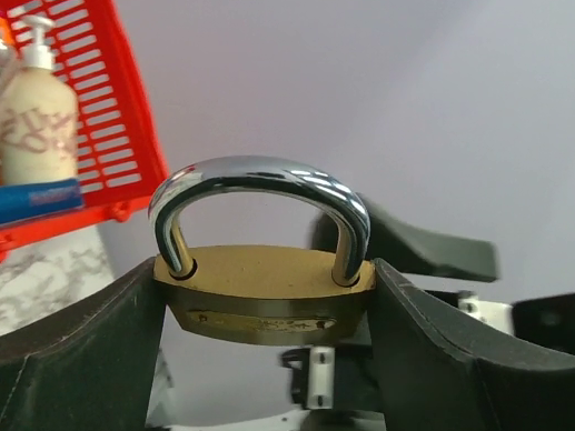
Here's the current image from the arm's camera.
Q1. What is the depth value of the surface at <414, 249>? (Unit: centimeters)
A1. 19.7 cm.

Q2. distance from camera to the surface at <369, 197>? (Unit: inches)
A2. About 30.6 in.

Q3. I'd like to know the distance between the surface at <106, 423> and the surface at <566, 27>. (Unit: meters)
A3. Approximately 0.868 m.

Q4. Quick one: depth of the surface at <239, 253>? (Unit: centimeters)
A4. I'd say 13.1 cm.

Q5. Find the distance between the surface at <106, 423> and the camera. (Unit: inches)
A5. 3.6 in, roughly.

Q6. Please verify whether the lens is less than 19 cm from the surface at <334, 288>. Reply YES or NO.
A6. YES

